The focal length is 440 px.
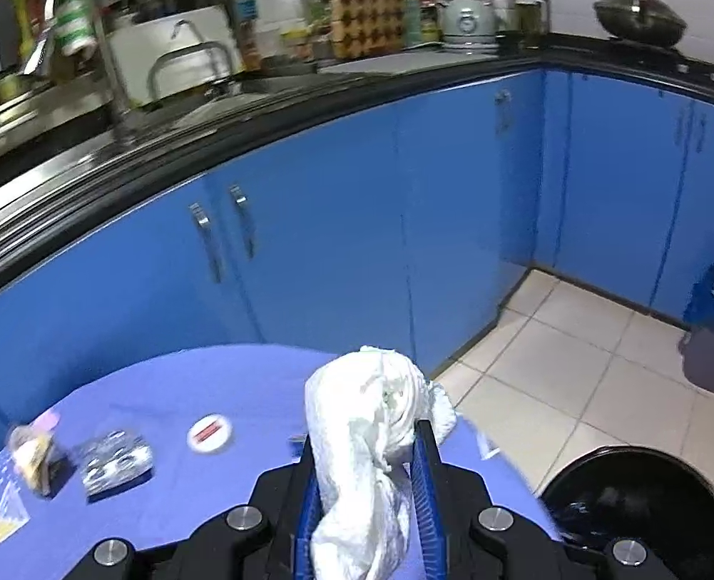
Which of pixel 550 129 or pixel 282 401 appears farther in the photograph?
pixel 550 129

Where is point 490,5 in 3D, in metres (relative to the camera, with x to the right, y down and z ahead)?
(0.441, -0.992, 1.233)

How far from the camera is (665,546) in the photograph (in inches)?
13.71

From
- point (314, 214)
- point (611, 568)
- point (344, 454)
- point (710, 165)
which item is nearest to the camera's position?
point (611, 568)

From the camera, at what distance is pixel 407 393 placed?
0.104 metres

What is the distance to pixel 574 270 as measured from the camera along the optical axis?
140.1 cm

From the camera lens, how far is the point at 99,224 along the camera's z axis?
43.0cm

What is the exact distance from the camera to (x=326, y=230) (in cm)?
69.8

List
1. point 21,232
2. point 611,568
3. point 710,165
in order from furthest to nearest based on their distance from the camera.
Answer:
point 710,165 → point 21,232 → point 611,568

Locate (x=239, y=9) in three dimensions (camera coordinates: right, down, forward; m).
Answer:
(-0.298, -0.714, 0.920)

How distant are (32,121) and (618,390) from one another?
62.15 inches

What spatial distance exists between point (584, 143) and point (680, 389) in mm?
776

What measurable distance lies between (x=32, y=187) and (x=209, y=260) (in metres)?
0.514

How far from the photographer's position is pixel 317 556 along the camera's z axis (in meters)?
0.070

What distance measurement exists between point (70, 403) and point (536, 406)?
3.355 ft

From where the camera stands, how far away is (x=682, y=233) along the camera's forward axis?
1033 millimetres

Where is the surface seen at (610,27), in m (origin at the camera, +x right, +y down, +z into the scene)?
(0.792, -0.869, 1.051)

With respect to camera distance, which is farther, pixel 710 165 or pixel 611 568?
pixel 710 165

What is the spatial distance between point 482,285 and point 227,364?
89.4 centimetres

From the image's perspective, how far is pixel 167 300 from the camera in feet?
1.705

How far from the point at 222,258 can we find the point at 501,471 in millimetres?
433

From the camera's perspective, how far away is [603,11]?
102.5 cm

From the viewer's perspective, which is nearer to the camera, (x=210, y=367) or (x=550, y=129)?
(x=210, y=367)
